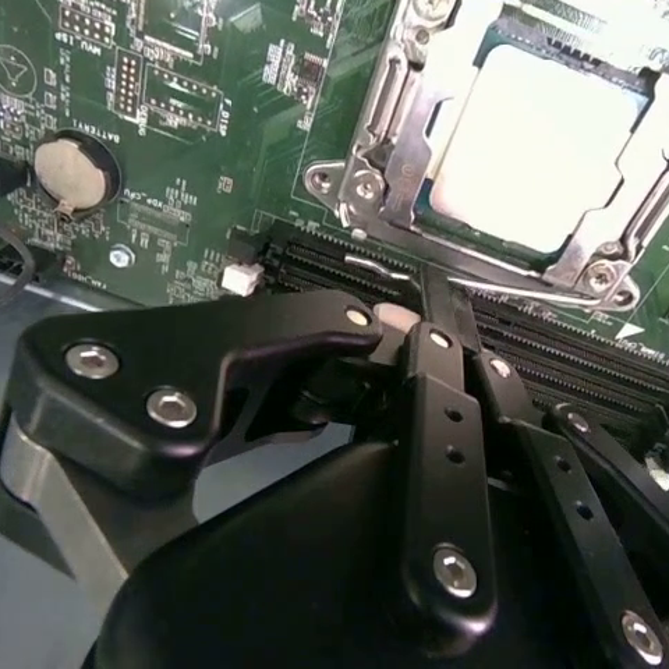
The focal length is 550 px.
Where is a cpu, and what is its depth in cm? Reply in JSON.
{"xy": [545, 141], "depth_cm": 13.5}
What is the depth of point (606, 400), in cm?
18.6
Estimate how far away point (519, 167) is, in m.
0.139
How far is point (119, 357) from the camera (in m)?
0.073
